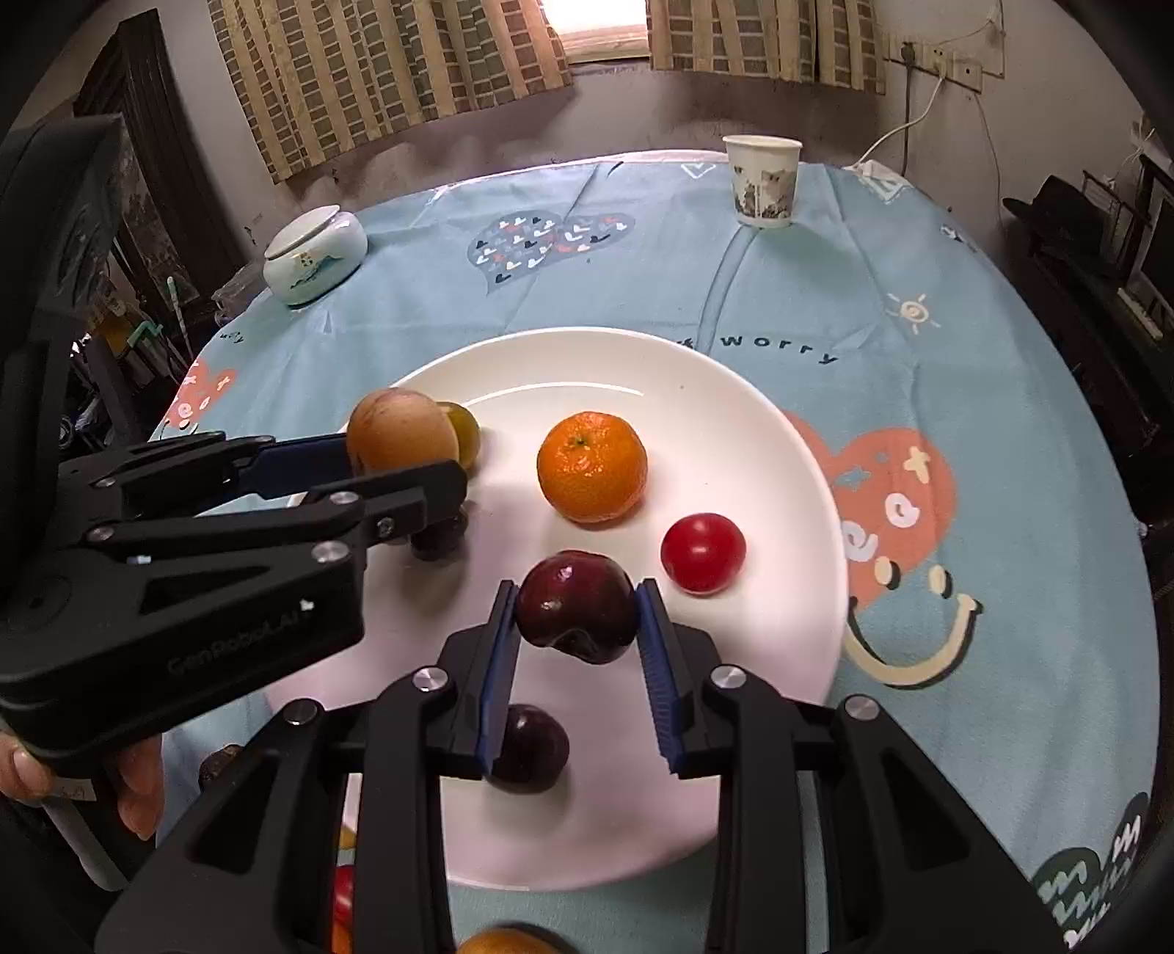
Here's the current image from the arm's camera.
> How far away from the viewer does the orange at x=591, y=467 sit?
about 17.3 cm
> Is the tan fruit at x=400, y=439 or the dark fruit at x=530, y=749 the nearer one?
the dark fruit
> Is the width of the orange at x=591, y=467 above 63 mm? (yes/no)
no
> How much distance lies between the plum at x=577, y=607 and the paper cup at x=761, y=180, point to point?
about 38.2 cm
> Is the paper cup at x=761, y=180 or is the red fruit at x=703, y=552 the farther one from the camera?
the paper cup
